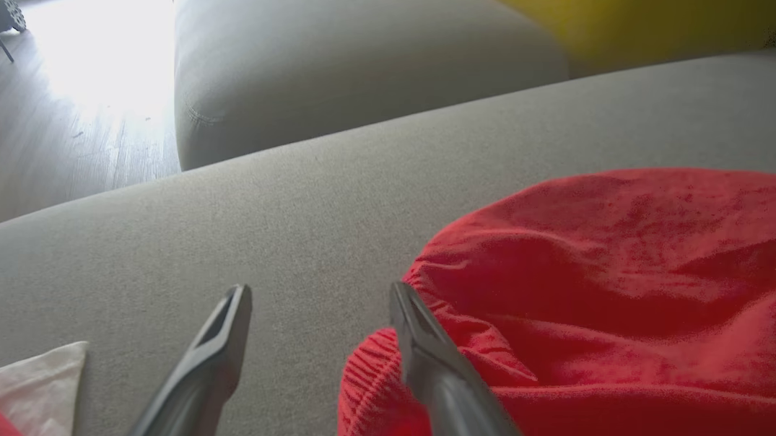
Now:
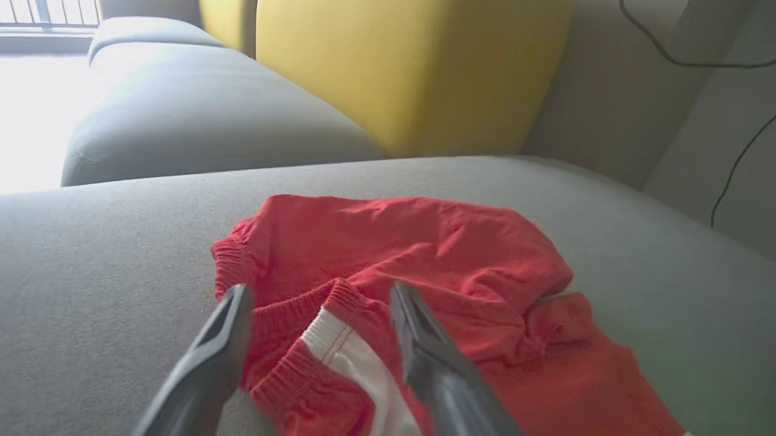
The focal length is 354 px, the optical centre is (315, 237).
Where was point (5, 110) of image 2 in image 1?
[101, 50]
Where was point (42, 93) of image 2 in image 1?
[130, 25]
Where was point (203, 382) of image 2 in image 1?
on the gripper
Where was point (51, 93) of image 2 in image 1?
[138, 24]
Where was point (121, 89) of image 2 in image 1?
[220, 15]
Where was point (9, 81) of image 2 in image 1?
[98, 18]
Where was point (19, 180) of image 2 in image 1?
[130, 127]
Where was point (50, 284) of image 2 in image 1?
hidden
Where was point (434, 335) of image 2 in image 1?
on the gripper
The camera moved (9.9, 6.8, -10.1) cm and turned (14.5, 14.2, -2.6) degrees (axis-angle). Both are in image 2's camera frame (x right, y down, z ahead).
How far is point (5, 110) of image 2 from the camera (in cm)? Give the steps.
Match in image 1: (101, 50)
Lens distortion: too large to triangulate
Depth by eye ≈ 151.8 cm
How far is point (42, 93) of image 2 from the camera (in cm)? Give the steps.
Match in image 1: (130, 25)
Lens distortion: small
With the camera's turn undone = (130, 25) rotated by (-14.5, -14.2, 2.6) degrees = (41, 99)
Shift in y = 99 − 93 = 6 px, too small to triangulate
Depth by eye ≈ 174.6 cm
